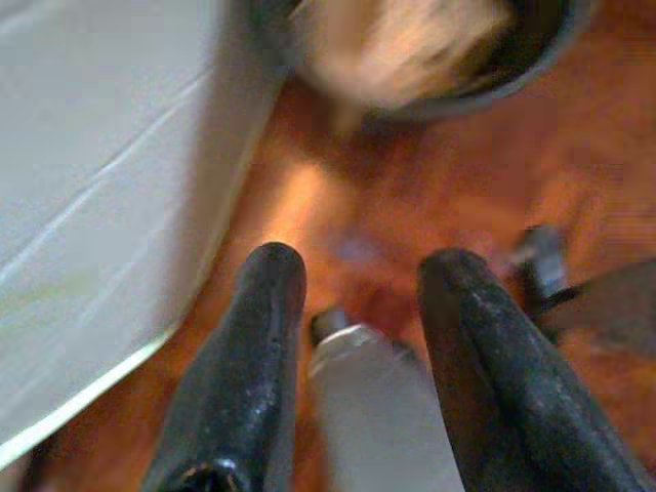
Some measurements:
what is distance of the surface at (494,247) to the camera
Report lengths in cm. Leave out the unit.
63.9
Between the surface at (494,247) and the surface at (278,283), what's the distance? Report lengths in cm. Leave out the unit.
61.6
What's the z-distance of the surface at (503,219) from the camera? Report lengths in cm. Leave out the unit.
63.9
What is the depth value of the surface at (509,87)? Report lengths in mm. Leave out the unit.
418
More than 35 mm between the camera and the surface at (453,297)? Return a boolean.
True
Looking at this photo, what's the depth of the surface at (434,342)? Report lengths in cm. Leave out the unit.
9.3
